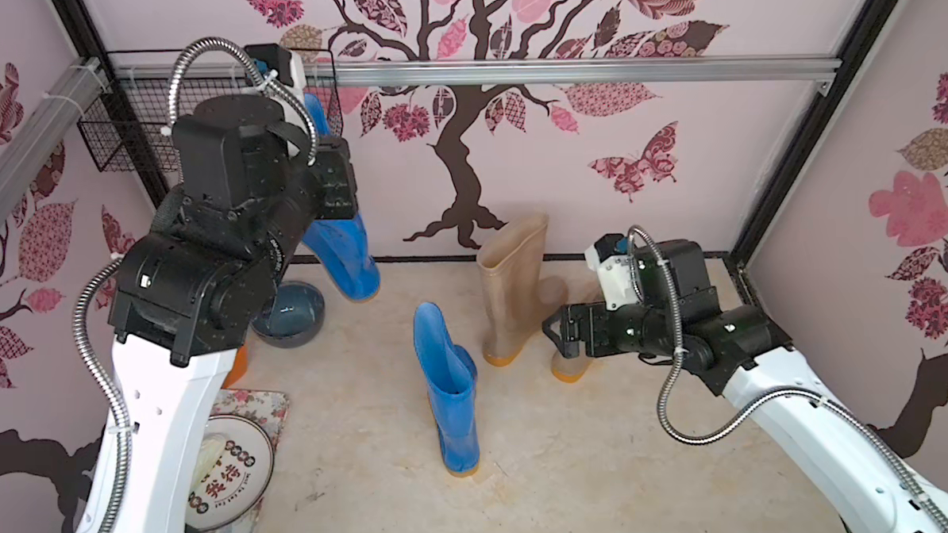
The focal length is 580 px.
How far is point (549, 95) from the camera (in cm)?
100.6
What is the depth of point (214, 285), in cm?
36.8
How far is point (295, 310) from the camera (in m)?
1.11
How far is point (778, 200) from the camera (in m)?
1.13
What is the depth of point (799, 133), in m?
1.03
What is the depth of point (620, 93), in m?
1.01
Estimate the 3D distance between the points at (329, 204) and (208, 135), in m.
0.17
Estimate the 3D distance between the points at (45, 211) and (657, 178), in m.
1.06
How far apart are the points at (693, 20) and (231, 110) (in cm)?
82.0
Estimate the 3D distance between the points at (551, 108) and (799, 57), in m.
0.41
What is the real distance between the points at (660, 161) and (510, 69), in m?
0.39
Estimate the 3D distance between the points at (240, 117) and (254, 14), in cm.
62.8
